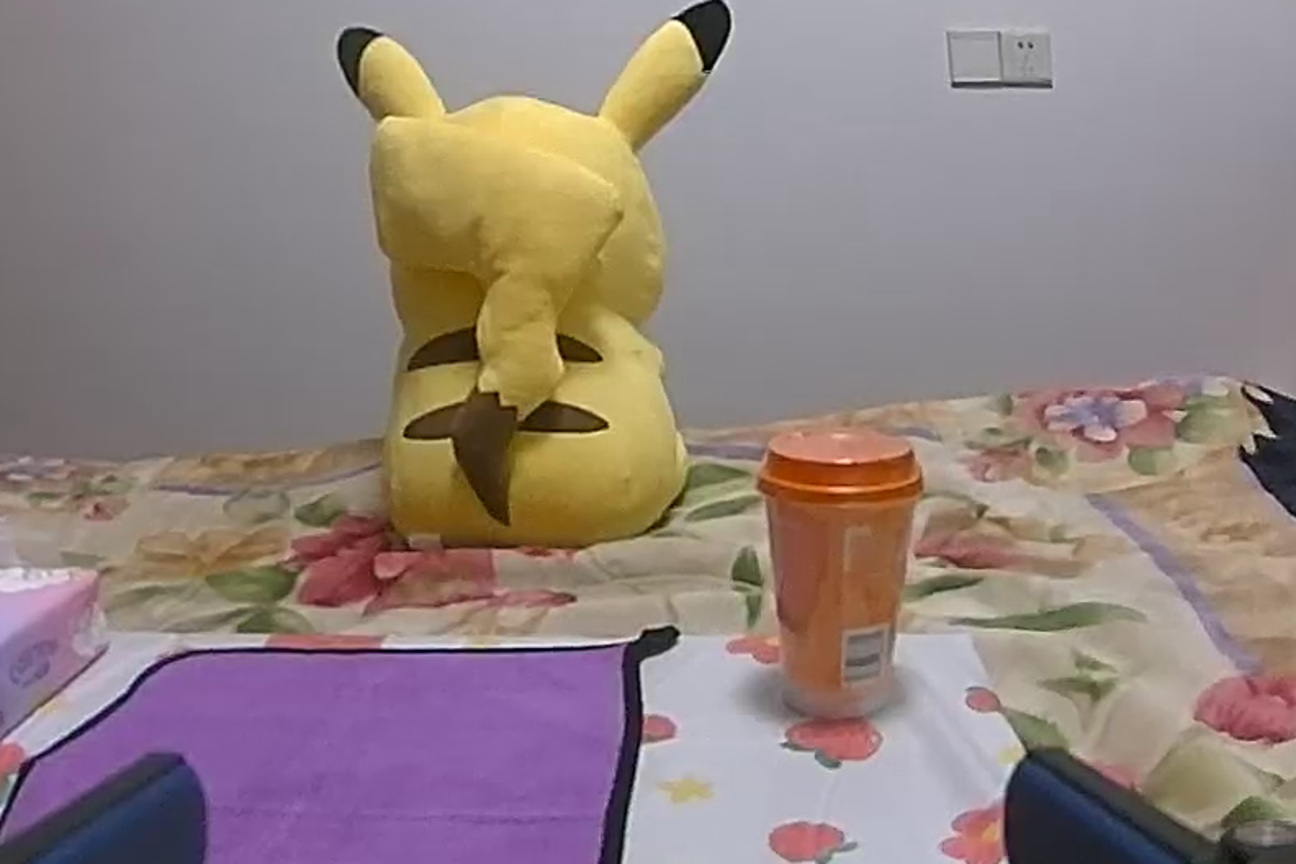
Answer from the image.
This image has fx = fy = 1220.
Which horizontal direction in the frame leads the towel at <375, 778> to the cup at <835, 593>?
right

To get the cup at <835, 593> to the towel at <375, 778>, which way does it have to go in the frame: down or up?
down

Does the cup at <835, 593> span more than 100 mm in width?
No

